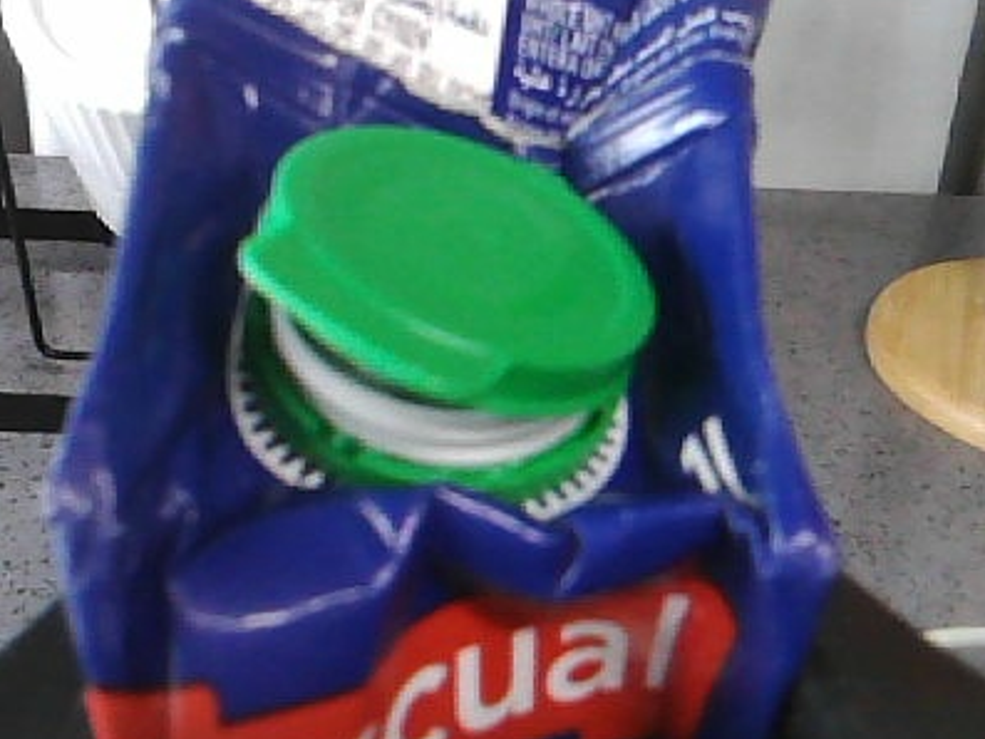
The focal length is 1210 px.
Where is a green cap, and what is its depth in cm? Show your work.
Position in the image: (432, 256)
Edges: (272, 196), (638, 348)
Size in the image = √((638 - 272)² + (348 - 196)²) = 396 px
Actual size ≈ 2.5 cm
Depth = focal length · actual size / size in the image = 1210 · 2.5 / 396 = 7.6 cm
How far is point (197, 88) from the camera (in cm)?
8.6
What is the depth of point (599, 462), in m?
0.081
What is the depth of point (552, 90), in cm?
9.9
